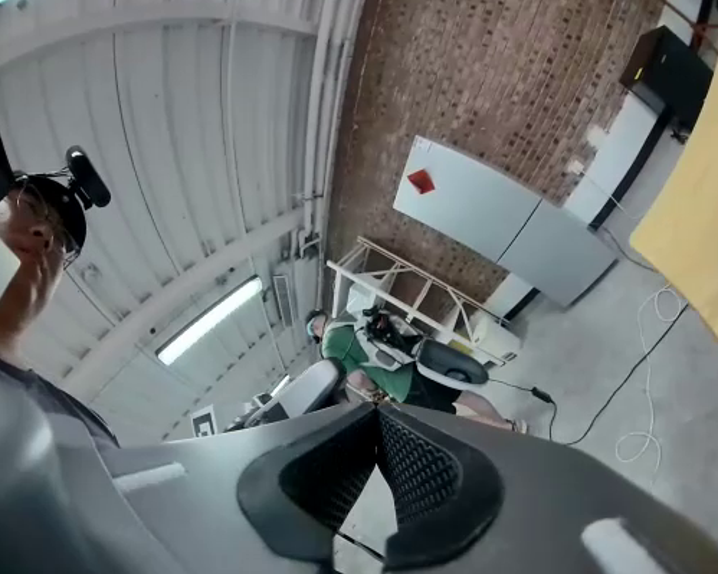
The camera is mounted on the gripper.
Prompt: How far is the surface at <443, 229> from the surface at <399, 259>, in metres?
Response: approximately 1.062 metres

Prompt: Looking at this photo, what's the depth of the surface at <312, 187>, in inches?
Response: approximately 83.3 inches

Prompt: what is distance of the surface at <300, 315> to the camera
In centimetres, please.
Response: approximately 348.1 centimetres

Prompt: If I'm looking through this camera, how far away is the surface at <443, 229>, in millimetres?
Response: approximately 1376 millimetres

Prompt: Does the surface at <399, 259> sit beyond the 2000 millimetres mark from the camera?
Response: yes

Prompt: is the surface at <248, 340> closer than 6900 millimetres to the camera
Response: yes

